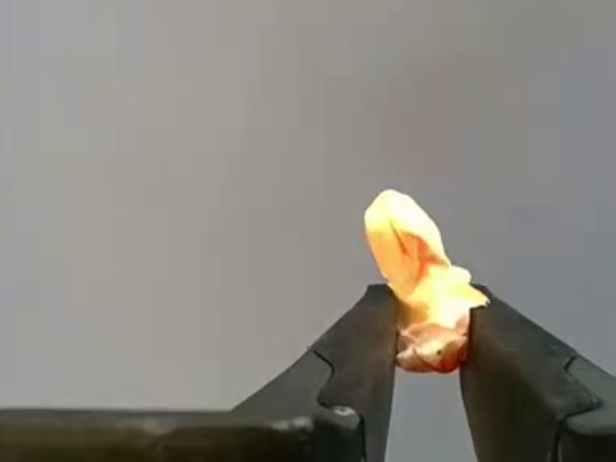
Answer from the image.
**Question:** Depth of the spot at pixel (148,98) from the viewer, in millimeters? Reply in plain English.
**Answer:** The camera is separated from the spot at pixel (148,98) by 172 millimeters.

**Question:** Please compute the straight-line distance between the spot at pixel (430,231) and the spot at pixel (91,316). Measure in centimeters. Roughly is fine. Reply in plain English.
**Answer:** The direct distance between the spot at pixel (430,231) and the spot at pixel (91,316) works out to 15 centimeters.

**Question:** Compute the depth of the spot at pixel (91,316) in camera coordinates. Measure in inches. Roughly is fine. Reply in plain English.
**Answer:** The distance between the lens and the spot at pixel (91,316) is 8 inches.

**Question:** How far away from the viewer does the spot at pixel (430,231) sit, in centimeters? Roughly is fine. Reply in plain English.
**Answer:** The distance between the lens and the spot at pixel (430,231) is 9 centimeters.

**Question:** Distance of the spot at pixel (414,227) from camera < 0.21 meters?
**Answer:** yes

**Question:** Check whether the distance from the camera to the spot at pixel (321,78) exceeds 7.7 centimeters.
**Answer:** yes

